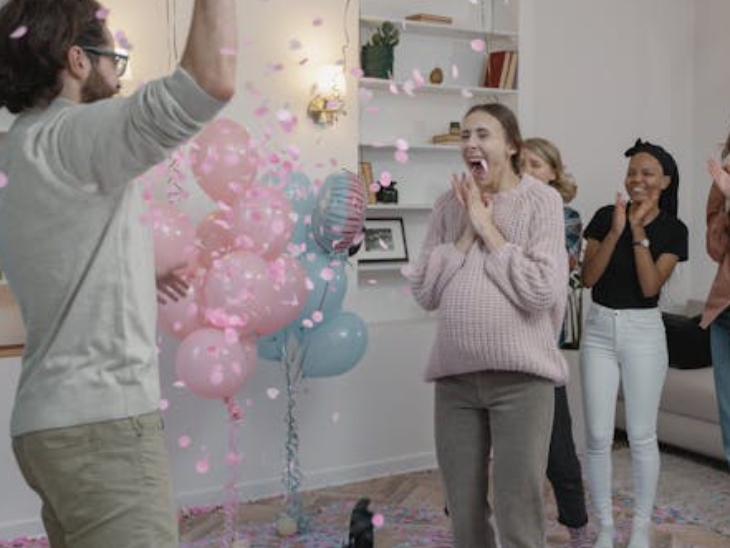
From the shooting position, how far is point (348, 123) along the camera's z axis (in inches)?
185

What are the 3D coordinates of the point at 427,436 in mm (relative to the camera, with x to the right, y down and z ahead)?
(296, 756, 4698)

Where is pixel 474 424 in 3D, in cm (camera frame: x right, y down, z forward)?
(27, 36, 243)

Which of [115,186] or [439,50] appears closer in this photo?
[115,186]

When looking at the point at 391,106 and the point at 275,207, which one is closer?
the point at 275,207

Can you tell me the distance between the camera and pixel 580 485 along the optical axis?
335 cm

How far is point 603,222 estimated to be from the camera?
3508 millimetres

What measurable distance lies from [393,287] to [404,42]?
4.15ft

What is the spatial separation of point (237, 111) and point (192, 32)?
3.07 meters

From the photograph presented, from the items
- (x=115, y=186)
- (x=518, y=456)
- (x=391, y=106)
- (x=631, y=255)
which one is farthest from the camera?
(x=391, y=106)

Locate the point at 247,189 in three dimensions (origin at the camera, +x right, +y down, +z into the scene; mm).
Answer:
(-385, -280, 3345)

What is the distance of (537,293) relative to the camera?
7.68 ft

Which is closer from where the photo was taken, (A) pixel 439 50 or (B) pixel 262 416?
(B) pixel 262 416

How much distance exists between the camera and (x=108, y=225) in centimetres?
156

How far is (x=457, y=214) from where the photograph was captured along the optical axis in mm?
2615

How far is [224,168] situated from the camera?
3.28 m

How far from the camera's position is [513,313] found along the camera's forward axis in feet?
7.77

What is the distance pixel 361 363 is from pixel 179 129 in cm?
317

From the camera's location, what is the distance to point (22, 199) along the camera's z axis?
1.55 metres

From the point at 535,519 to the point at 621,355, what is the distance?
1.07 metres

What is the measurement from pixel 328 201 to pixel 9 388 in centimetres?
139

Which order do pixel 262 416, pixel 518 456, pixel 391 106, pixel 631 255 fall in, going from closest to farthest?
1. pixel 518 456
2. pixel 631 255
3. pixel 262 416
4. pixel 391 106

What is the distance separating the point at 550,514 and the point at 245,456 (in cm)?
128
